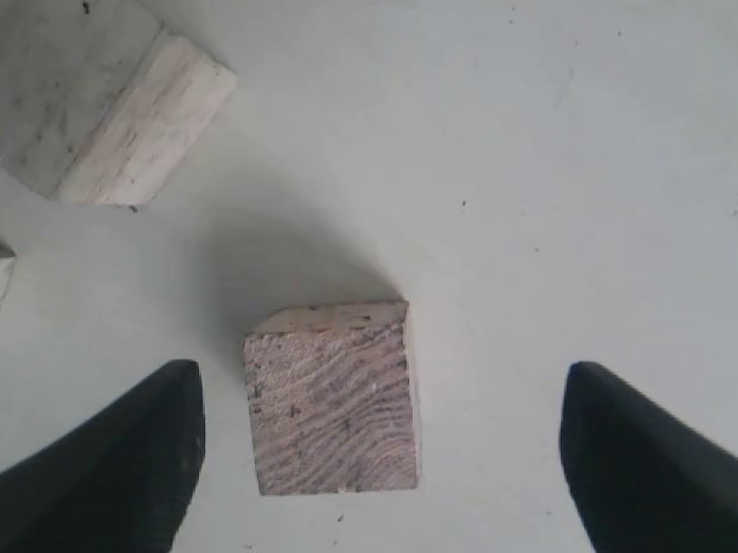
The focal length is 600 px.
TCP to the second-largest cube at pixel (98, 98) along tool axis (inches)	2.8
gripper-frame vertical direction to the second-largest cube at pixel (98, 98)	up
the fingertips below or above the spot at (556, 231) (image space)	below
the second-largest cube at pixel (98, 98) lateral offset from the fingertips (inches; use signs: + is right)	-3.1
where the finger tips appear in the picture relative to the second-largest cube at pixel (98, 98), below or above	below
